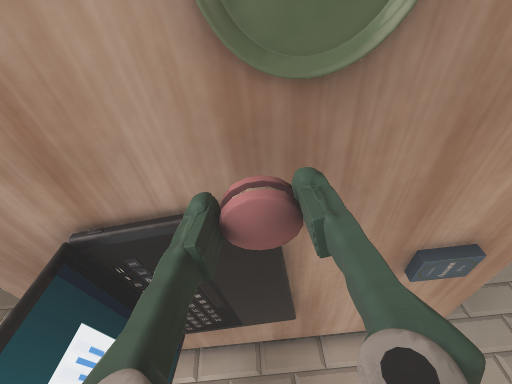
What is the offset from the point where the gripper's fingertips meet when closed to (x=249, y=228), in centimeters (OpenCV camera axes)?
(-0.4, 1.1, -1.4)

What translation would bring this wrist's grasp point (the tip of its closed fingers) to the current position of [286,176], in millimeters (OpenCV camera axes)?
(28, -22, 104)

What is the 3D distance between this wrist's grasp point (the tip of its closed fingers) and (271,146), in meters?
0.092

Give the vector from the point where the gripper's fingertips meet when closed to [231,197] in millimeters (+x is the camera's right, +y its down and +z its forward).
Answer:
(-14, -4, -8)

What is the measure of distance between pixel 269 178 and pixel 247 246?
40mm

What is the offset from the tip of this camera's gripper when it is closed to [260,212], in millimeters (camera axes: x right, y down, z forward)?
(1, 3, -19)

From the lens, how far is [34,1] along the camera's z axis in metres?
0.138

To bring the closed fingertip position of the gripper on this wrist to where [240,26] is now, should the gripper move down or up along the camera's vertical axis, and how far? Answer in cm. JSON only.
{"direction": "up", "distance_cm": 10.3}

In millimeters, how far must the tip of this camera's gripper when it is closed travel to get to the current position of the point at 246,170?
100

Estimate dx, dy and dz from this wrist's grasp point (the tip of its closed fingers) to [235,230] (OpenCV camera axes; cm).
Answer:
(-1.2, 1.2, -1.1)

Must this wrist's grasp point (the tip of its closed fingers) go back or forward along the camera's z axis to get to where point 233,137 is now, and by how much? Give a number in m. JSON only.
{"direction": "forward", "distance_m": 0.070}

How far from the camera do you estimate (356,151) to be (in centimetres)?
22.4

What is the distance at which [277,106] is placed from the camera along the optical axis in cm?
18.9

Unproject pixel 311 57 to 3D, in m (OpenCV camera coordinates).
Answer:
(0.035, -0.085, 0.157)

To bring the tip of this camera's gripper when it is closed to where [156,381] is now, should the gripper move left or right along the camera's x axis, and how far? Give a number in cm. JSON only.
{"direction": "left", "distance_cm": 2.7}

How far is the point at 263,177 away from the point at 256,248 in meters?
0.041

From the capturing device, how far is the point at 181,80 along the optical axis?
0.172 m

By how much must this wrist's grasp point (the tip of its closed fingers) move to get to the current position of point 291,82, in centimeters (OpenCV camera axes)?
(2.4, -8.5, 4.2)

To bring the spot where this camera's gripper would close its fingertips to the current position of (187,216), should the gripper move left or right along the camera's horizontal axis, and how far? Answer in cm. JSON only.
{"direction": "left", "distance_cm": 3.6}

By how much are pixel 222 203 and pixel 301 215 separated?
1.63 inches
